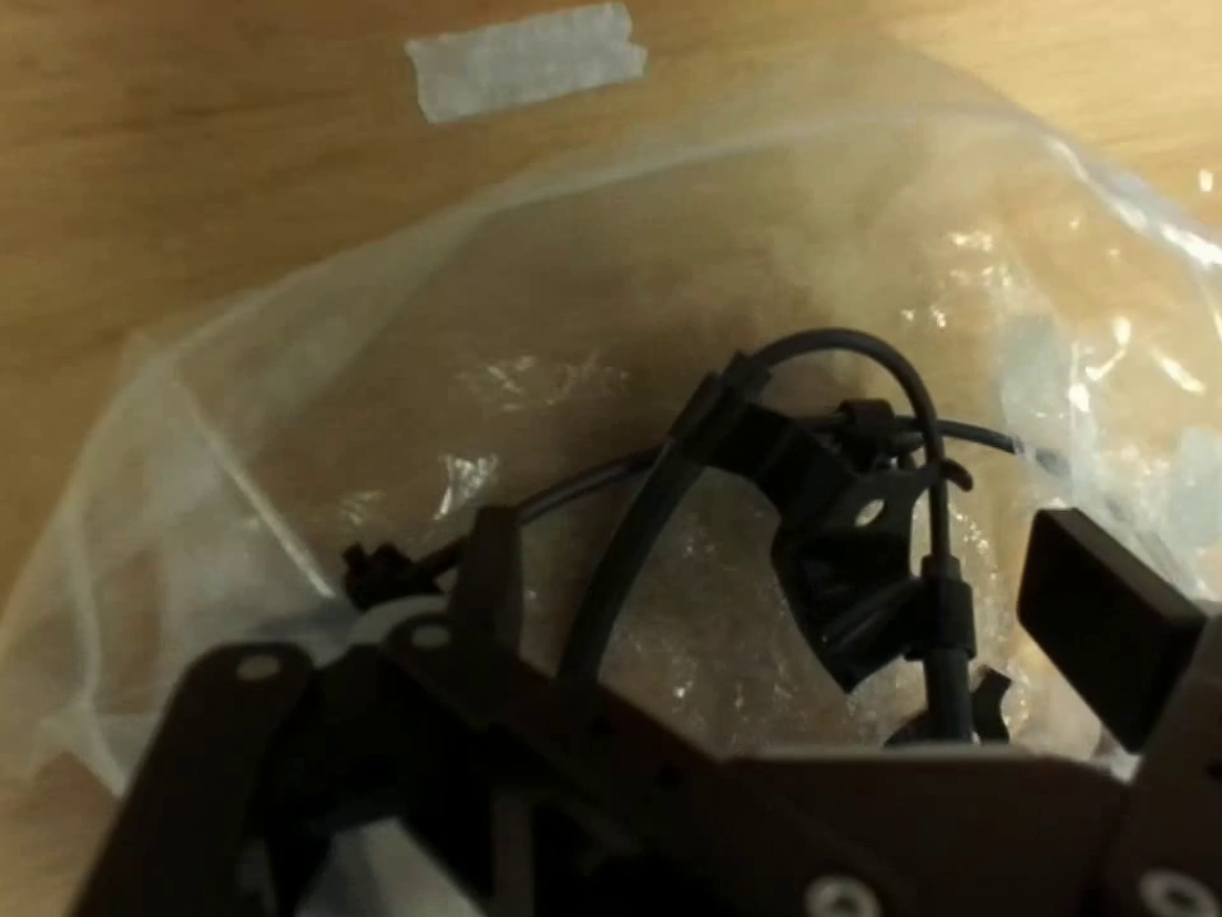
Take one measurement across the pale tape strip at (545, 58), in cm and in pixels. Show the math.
Actual span ≈ 4.4 cm
Edge pixels: (416, 85), (633, 40)
Span in pixels = √((633 − 416)² + (85 − 40)²) = 222 px
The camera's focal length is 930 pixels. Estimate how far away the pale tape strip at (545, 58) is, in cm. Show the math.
Depth = focal length × actual span / span in pixels = 930 × 4.4 / 222 = 18.4 cm
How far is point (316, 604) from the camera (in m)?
0.178
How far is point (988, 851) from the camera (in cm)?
8.3
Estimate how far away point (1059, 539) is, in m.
0.149
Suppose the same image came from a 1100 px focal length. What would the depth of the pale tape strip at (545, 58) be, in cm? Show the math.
Depth = focal length × actual span / span in pixels = 1100 × 4.4 / 222 = 21.8 cm
